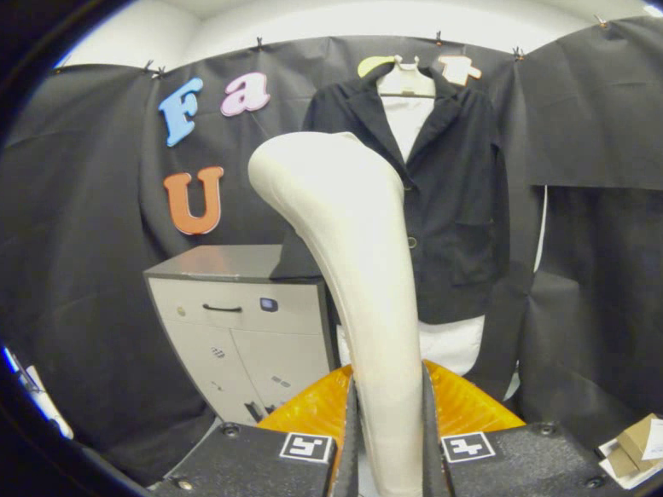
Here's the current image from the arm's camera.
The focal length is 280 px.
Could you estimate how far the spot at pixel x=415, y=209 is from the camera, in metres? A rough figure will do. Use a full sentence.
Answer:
The z-distance from the camera to the spot at pixel x=415, y=209 is 0.48 m.
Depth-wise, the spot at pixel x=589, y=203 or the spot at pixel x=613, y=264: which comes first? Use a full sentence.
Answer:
In this photo, of the spot at pixel x=589, y=203 and the spot at pixel x=613, y=264, the one closer to the camera is the spot at pixel x=613, y=264.
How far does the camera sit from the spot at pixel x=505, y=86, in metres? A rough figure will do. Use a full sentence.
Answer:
Along the camera's viewing axis, the spot at pixel x=505, y=86 is 0.82 m out.
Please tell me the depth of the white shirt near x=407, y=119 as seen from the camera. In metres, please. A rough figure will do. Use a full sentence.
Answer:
The photo places the white shirt near x=407, y=119 at a depth of 0.48 m.
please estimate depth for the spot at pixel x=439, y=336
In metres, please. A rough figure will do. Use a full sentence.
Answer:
Looking through the camera, the spot at pixel x=439, y=336 is about 0.50 m away.
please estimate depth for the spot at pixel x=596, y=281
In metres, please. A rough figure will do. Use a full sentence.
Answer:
Measured from the camera, the spot at pixel x=596, y=281 is 0.59 m away.
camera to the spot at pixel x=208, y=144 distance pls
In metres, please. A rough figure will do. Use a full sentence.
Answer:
The camera sees the spot at pixel x=208, y=144 at a depth of 0.96 m.
